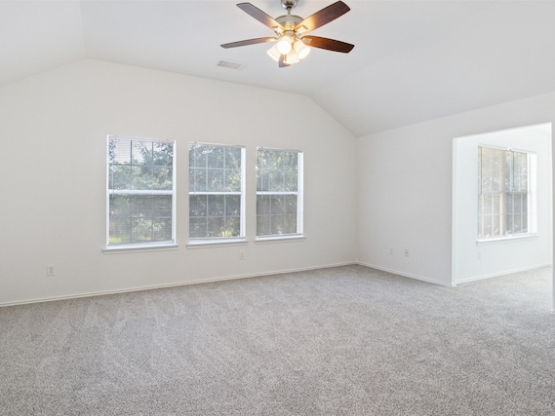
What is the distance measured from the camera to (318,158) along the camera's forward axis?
581 cm

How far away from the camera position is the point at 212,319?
3.38m

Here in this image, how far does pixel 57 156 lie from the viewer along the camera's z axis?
3.94 m

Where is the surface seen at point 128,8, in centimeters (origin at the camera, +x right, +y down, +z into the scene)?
(-137, -183, 295)

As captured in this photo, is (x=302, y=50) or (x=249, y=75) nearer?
(x=302, y=50)

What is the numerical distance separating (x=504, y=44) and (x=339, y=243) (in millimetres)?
3755

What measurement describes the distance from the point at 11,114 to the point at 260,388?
4.07 metres

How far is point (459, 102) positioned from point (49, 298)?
18.9 feet

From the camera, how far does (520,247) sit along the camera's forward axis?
18.6 feet

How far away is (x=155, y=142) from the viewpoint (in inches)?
178

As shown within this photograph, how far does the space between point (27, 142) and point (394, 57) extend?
4547 mm

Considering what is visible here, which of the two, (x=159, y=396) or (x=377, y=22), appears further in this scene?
(x=377, y=22)

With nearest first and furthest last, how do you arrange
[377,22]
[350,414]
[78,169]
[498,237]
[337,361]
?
[350,414] → [337,361] → [377,22] → [78,169] → [498,237]

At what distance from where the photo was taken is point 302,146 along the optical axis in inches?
222

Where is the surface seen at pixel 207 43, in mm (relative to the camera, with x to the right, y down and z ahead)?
(-800, -1874, 3676)

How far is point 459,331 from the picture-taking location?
10.2 ft

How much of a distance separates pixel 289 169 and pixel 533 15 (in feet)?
11.6

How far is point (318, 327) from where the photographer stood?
10.4 feet

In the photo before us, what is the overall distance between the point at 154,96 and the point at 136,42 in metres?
0.91

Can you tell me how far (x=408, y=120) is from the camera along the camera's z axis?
5134mm

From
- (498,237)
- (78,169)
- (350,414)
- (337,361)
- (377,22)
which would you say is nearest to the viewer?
(350,414)

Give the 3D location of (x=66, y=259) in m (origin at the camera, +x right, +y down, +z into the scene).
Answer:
(-2.63, 0.64, 4.00)
